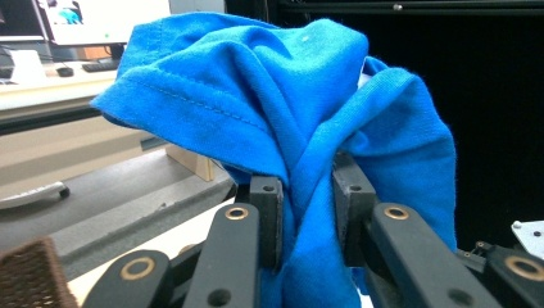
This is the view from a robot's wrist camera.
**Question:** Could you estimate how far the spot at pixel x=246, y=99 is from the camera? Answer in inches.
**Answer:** approx. 3.6 inches

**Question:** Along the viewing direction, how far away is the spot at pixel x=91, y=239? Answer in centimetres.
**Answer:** approx. 136.1 centimetres

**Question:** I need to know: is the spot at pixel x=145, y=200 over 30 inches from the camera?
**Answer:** yes

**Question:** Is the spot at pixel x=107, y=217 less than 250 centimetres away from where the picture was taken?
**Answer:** yes

